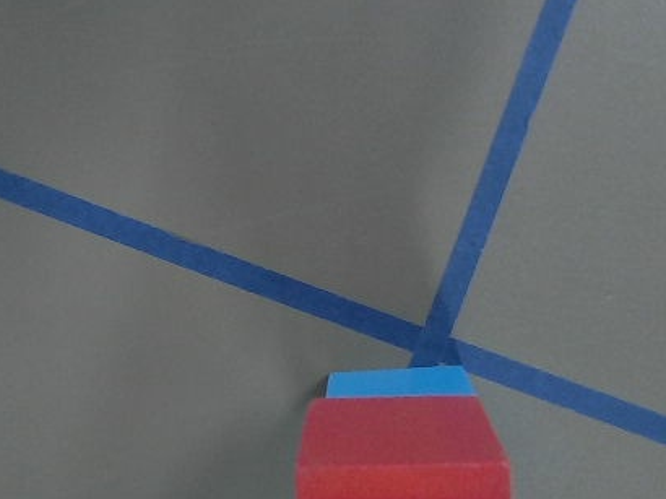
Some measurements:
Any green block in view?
no
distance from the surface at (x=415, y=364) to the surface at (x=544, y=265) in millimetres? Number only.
57
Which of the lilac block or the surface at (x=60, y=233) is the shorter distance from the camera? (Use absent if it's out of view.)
absent
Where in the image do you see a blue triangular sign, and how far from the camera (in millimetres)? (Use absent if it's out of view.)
absent
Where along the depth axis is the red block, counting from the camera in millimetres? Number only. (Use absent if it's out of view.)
172
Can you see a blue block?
yes
